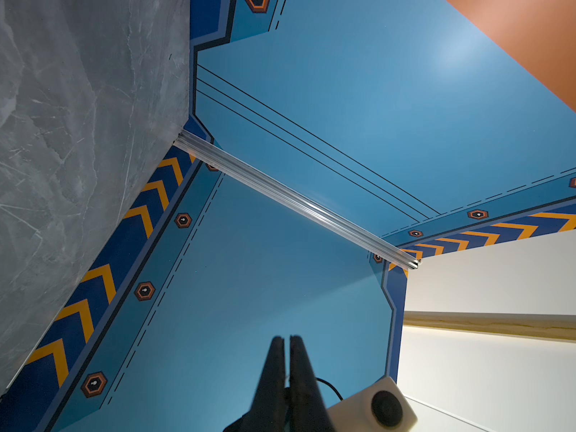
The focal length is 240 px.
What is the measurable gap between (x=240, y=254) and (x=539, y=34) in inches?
28.31

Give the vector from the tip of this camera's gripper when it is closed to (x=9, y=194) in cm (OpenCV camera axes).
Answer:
(-29.5, -7.0, 16.0)

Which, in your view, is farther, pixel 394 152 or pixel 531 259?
pixel 531 259

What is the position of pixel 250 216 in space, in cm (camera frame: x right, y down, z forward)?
(-12.2, 0.0, 78.5)

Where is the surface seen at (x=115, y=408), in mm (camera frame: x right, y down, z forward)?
(-379, 396, 538)

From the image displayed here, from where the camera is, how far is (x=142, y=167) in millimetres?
542

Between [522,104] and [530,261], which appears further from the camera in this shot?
[530,261]

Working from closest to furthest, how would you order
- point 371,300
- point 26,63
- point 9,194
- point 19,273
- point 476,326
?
point 26,63, point 9,194, point 19,273, point 371,300, point 476,326

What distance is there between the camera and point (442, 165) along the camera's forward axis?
1.799 ft

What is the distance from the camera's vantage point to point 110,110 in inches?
13.69

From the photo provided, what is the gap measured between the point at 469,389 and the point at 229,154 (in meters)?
2.02

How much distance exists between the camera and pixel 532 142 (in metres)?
0.44

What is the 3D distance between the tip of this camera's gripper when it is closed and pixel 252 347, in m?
0.66

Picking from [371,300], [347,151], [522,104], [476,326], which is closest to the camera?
[522,104]

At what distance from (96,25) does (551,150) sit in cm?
71.6

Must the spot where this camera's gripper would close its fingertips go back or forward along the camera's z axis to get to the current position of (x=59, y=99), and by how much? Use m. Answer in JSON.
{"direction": "forward", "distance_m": 0.166}

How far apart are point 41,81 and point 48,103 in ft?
0.08

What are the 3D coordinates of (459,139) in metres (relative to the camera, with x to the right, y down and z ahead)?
(0.343, -0.143, 0.483)

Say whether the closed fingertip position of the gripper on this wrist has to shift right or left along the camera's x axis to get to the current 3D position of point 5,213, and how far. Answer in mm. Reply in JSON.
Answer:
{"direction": "left", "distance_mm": 305}

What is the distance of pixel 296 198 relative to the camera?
32.97 inches

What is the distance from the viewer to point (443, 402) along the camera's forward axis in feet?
5.60

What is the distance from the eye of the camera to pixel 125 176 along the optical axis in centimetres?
48.2

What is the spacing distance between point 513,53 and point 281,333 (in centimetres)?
74.0

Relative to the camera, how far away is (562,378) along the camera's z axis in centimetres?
126.5

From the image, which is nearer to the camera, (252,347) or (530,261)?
(252,347)

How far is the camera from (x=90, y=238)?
461 millimetres

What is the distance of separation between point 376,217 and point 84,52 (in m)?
0.77
